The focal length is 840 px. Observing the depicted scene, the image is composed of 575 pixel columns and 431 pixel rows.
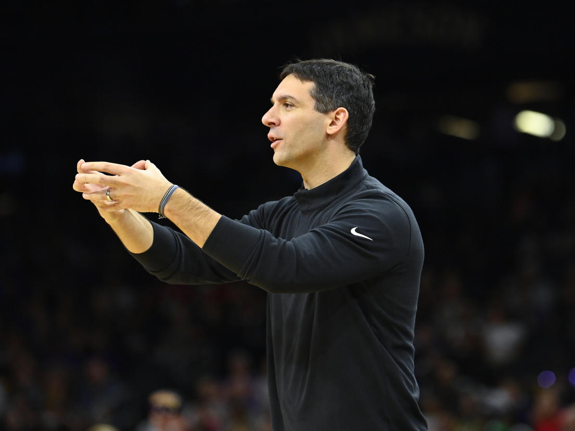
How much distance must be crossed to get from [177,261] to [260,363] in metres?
7.25

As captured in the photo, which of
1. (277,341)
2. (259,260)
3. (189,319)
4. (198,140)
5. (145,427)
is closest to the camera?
(259,260)

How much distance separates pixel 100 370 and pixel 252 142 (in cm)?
636

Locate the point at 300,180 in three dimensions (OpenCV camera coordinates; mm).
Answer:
(217, -565, 13719)

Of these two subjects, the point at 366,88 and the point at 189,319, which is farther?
the point at 189,319

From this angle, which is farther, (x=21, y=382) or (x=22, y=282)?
(x=22, y=282)

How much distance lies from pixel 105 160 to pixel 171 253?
10.2m

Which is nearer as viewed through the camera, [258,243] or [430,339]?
[258,243]

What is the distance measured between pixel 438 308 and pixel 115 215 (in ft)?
26.2

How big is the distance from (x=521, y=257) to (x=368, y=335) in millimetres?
8533

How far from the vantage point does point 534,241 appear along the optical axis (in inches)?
430

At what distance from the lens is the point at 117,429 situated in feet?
30.4

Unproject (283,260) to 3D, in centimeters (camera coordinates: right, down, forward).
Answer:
(-1, 13, 250)

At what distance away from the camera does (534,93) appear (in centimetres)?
1489

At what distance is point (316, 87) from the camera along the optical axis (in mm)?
2967

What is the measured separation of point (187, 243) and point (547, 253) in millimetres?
8413

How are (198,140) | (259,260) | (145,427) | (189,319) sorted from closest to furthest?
(259,260) < (145,427) < (189,319) < (198,140)

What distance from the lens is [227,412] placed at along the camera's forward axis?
919cm

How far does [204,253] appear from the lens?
3148 millimetres

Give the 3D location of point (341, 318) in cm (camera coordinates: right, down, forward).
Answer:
(18, 34, 277)

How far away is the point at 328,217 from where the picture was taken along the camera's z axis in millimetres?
2895

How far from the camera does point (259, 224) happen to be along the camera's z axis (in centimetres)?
333

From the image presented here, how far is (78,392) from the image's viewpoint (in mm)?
10159
